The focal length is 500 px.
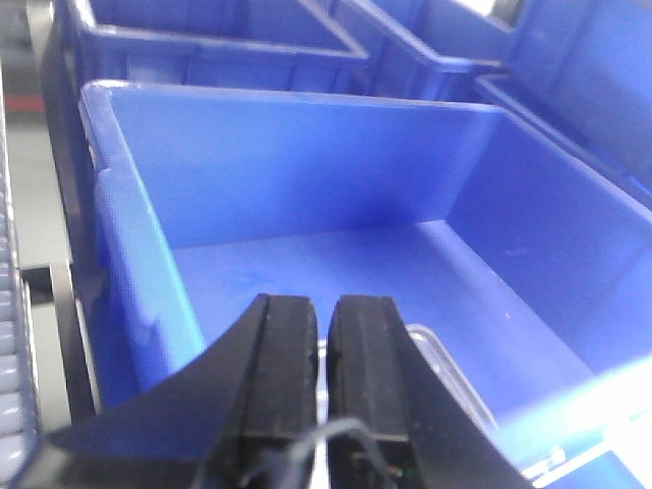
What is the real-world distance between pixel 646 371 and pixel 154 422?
320mm

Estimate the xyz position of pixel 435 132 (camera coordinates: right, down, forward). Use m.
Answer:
(0.136, -0.100, 0.566)

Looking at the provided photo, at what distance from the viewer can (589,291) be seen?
1.735 ft

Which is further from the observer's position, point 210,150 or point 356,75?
point 356,75

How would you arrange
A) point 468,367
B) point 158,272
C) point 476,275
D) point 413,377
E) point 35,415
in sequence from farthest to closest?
1. point 476,275
2. point 468,367
3. point 35,415
4. point 158,272
5. point 413,377

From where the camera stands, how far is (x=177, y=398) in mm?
74

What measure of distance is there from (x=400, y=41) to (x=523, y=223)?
345 millimetres

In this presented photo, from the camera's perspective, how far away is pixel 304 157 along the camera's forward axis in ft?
1.638

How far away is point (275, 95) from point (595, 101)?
1.351ft

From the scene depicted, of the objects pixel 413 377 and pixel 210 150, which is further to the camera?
pixel 210 150

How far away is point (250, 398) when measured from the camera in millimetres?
81

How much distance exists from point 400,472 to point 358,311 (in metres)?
0.042

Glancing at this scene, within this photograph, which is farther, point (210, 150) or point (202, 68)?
point (202, 68)

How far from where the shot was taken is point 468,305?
0.559 metres

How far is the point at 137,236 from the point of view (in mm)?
247

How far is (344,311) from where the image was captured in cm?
10.7

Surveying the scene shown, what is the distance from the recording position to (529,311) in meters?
0.577

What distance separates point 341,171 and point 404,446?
0.475m

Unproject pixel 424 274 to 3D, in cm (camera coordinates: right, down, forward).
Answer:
(12.7, 6.0, 58.0)

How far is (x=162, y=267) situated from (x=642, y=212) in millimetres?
459

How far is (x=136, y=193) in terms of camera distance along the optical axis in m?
0.275

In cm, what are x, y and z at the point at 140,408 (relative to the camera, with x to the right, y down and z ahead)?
(-2.4, 2.6, 7.0)

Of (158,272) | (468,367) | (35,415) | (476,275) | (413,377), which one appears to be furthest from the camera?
(476,275)
